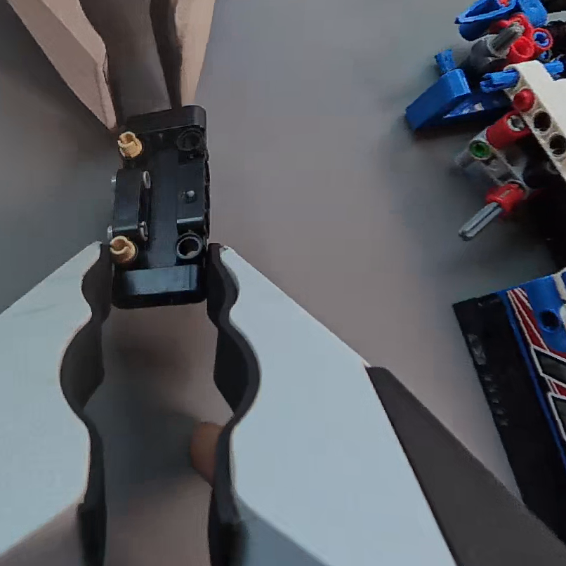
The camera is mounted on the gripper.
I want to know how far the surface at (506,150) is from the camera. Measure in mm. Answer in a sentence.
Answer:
From the lens, the surface at (506,150) is about 185 millimeters away.
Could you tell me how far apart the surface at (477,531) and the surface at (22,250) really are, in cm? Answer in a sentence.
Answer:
A string stretched from the surface at (477,531) to the surface at (22,250) would measure 12.4 centimeters.
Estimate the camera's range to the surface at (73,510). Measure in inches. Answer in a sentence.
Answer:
The surface at (73,510) is at a depth of 2.5 inches.
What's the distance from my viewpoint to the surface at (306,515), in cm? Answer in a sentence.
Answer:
In camera coordinates, the surface at (306,515) has a depth of 7.1 centimeters.
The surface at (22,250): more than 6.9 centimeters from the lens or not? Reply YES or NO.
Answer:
YES
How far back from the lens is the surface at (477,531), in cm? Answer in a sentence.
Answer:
Relative to the camera, the surface at (477,531) sits at a depth of 7.3 centimeters.
